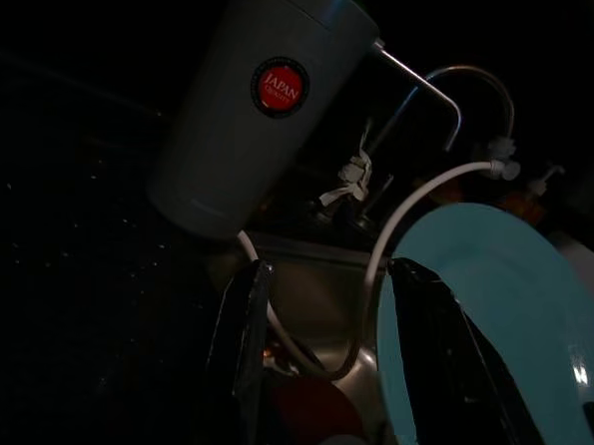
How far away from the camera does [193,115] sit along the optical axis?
36.6 cm

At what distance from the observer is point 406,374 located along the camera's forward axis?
8.8 cm

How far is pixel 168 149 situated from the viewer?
38.9 cm

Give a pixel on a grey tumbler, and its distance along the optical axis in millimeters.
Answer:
(254, 108), 349 millimeters

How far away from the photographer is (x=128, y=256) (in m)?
0.316

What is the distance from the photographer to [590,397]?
241mm

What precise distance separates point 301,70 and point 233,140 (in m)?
0.085

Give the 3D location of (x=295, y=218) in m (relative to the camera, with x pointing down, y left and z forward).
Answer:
(-0.007, 0.003, 0.609)

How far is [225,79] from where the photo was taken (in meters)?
0.346

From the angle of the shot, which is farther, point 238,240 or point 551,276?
point 238,240

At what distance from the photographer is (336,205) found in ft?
2.043

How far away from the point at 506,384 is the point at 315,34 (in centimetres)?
31.5

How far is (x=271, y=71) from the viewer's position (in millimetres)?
337

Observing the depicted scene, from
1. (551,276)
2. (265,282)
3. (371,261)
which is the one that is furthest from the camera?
(371,261)

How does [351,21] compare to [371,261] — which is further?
[371,261]

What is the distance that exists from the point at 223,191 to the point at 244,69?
0.110 metres

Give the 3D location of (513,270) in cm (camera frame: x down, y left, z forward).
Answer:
(3.1, -14.1, 25.9)

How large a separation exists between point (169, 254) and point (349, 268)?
0.340m
